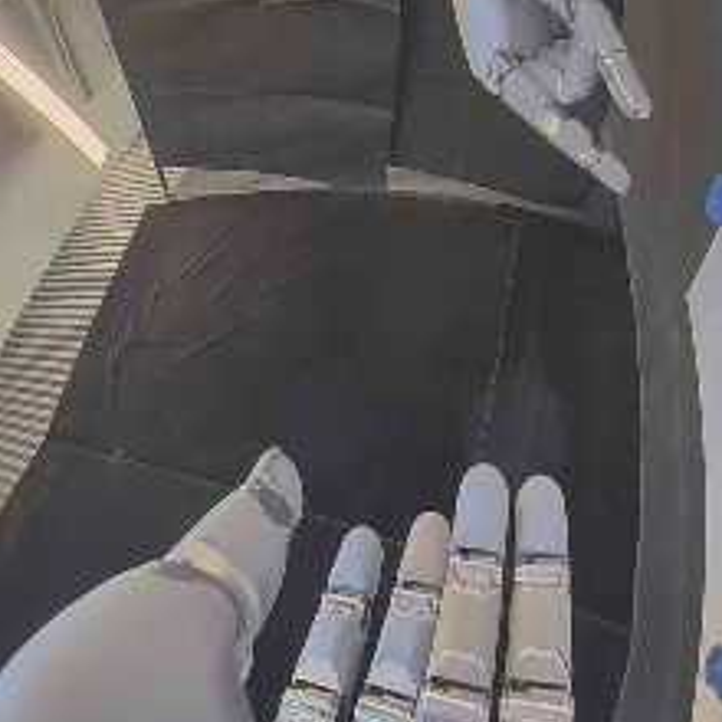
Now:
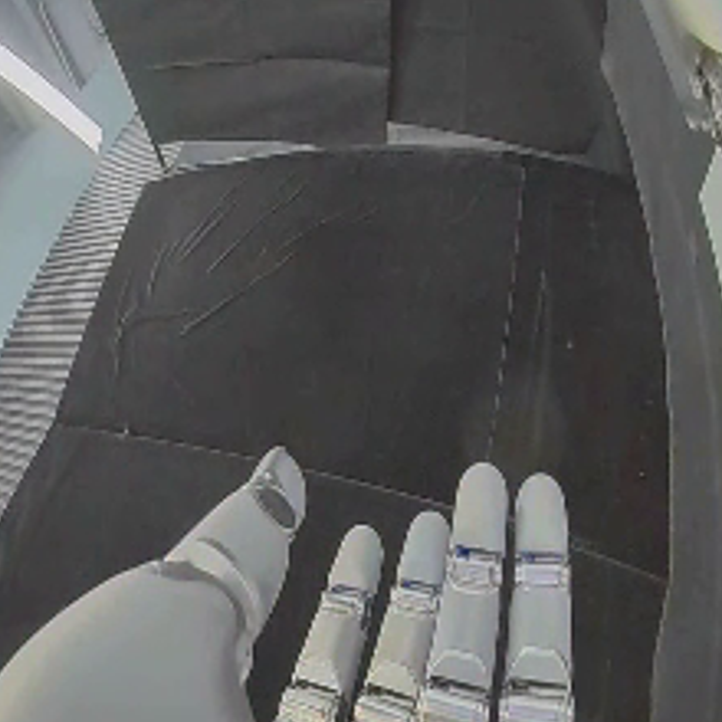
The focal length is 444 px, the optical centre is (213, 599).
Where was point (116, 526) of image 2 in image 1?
[104, 548]
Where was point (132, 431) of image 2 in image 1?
[125, 454]
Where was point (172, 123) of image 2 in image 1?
[176, 147]
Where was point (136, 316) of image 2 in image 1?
[132, 339]
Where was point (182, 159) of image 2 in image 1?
[184, 184]
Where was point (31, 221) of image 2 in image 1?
[31, 231]
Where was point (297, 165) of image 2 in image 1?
[297, 202]
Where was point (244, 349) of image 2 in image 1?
[237, 382]
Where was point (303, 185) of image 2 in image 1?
[303, 222]
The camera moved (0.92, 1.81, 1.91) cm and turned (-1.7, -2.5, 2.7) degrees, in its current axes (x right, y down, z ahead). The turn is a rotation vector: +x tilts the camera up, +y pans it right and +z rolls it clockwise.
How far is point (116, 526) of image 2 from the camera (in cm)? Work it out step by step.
In image 1: (104, 548)
Lens distortion: too large to triangulate
Estimated depth ≈ 92.4 cm
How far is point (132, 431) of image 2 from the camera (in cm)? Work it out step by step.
In image 1: (125, 454)
Lens distortion: too large to triangulate
Estimated depth ≈ 97.4 cm
